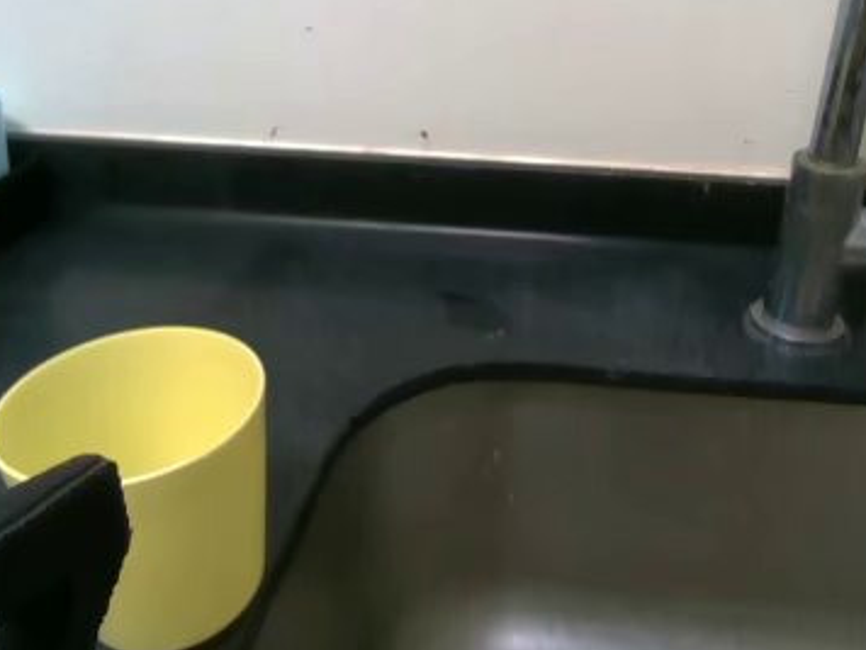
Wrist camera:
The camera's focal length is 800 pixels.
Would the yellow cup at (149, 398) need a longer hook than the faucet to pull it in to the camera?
no
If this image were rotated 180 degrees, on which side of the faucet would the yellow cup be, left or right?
right
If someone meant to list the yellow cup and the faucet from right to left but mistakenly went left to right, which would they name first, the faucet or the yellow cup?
the yellow cup
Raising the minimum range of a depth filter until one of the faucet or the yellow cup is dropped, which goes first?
the yellow cup
